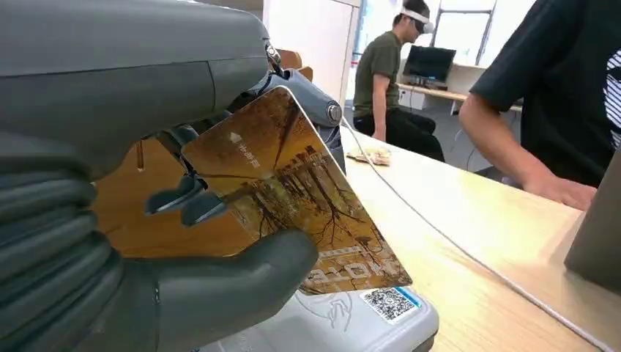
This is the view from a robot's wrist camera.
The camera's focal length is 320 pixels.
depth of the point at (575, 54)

The depth is 58.4 centimeters.

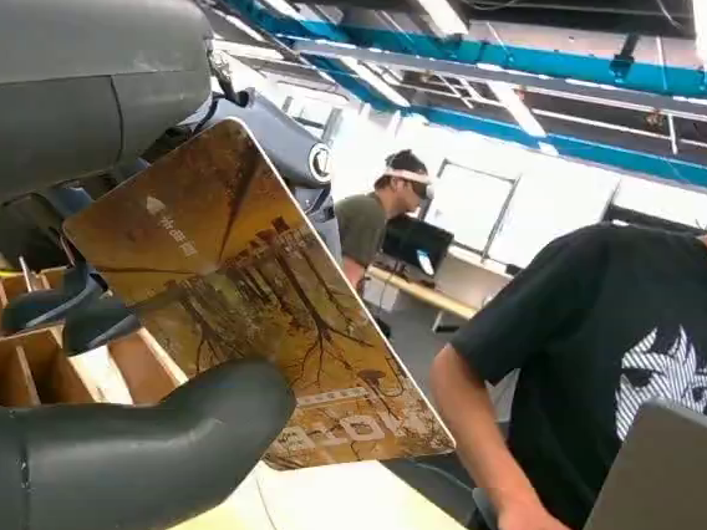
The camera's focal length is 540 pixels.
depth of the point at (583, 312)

The depth is 77.2 centimeters.

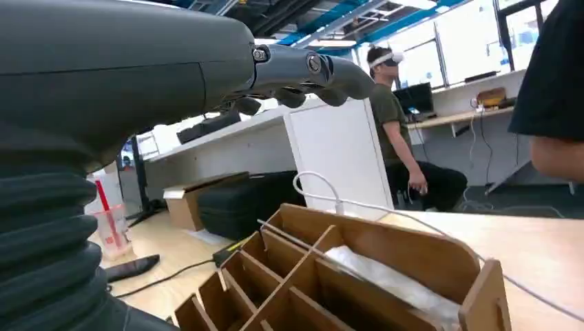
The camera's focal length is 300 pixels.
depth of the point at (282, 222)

The depth is 28.2 centimeters.

